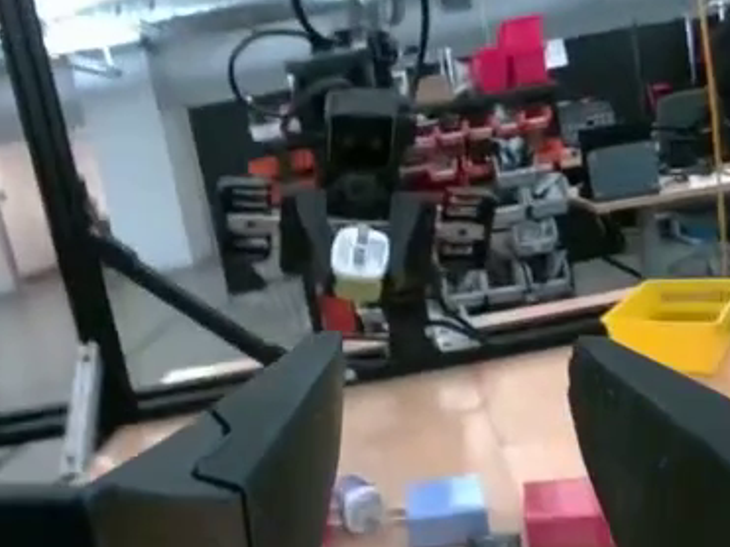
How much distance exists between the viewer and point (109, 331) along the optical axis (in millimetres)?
750

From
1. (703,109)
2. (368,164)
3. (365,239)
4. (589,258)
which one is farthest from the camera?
(589,258)

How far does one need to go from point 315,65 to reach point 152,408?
0.495 meters

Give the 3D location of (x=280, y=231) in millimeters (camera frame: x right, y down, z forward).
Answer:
(-54, -28, 413)

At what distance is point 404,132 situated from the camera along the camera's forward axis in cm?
40.9

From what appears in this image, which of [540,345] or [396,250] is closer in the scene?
[396,250]

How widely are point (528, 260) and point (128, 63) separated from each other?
3.813 meters

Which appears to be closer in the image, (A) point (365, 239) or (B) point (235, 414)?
(B) point (235, 414)

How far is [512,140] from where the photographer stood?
2274 mm

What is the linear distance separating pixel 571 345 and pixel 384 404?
0.776 feet

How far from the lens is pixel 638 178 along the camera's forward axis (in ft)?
7.220

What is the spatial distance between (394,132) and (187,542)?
37.6 cm

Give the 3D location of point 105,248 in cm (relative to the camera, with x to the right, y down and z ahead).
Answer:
(-29.4, -2.9, 72.9)

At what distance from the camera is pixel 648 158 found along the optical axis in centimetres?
219.2

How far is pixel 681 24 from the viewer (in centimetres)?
463.1

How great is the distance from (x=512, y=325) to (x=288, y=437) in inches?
29.93

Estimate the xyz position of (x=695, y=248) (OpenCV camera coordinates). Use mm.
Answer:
(1829, -137, 3409)

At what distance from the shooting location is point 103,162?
16.184 ft

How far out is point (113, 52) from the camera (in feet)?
15.903

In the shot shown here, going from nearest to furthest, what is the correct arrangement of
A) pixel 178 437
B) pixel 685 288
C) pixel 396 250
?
pixel 178 437 → pixel 396 250 → pixel 685 288

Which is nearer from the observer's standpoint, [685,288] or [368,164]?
[368,164]

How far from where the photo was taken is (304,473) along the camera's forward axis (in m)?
0.080

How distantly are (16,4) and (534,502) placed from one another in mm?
698
